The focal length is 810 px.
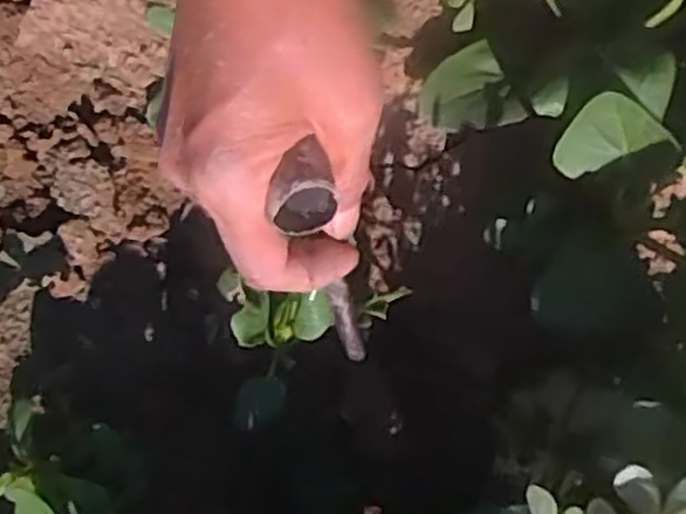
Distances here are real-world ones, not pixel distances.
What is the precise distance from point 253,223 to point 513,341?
0.177 m

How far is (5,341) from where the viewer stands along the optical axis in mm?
377

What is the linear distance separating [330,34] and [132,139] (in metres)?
0.179

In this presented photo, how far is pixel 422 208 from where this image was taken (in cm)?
41.7

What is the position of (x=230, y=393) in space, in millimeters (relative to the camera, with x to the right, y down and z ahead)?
(-55, 66, 388)

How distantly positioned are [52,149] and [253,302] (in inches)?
5.97

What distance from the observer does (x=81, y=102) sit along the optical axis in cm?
40.2

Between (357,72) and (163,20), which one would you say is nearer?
(357,72)

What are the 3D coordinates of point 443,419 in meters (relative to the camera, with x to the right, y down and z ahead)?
(0.044, 0.076, 0.393)

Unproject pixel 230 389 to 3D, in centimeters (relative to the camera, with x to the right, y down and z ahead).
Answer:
(-5.5, 6.4, 38.9)

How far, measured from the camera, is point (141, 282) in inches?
15.22

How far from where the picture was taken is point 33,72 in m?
0.393

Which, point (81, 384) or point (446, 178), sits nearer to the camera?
point (81, 384)

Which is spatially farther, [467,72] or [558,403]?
[467,72]

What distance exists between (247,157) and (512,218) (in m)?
0.168

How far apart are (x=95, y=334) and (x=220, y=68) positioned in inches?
7.02

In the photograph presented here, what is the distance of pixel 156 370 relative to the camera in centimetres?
37.7

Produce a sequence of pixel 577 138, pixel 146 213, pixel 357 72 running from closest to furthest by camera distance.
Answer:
pixel 357 72 → pixel 577 138 → pixel 146 213

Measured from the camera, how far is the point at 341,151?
272mm

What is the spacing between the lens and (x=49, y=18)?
387 millimetres

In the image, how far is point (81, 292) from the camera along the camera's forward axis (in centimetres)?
38.2

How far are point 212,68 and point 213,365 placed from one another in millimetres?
178

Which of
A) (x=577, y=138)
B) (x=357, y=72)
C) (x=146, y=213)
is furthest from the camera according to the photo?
(x=146, y=213)
